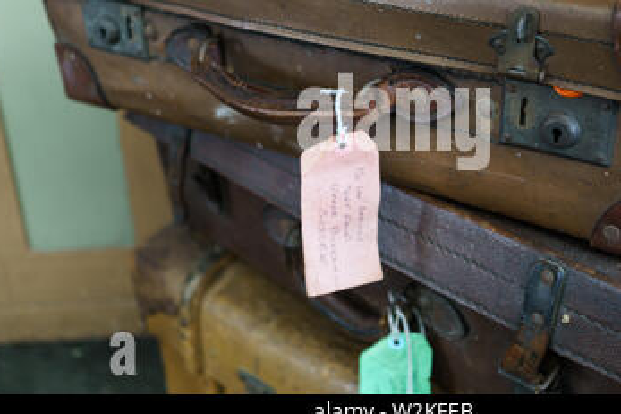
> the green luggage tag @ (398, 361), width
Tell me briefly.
Just about 5.7 cm.
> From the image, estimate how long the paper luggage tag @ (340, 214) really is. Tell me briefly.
Around 9.4 cm, longest side.
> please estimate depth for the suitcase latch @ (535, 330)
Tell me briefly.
I'd say 71.9 cm.
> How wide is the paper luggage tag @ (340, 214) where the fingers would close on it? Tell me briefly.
I'd put it at 4.6 cm.
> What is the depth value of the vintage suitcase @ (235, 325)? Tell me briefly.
That's 91.8 cm.
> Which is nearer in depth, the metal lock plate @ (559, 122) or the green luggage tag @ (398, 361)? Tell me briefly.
The metal lock plate, I think.
